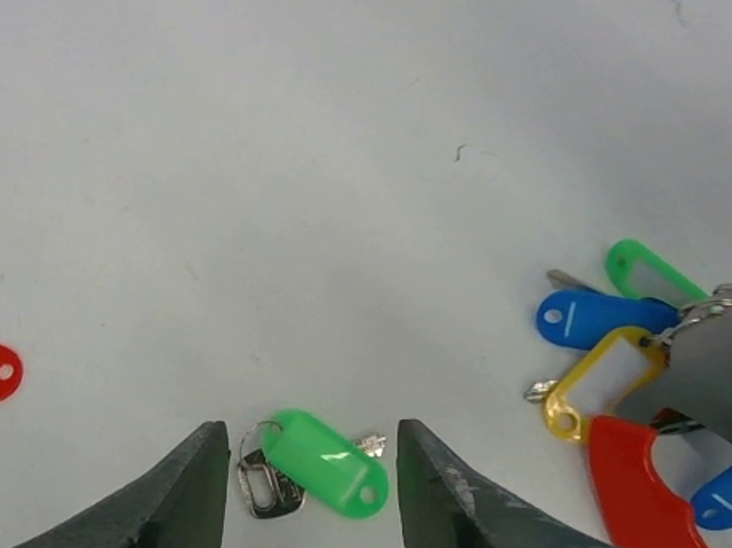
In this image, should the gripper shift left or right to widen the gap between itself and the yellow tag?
left
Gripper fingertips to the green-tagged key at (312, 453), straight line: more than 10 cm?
No.
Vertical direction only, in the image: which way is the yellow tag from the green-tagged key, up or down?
up
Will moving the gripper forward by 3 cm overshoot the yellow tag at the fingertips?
No.
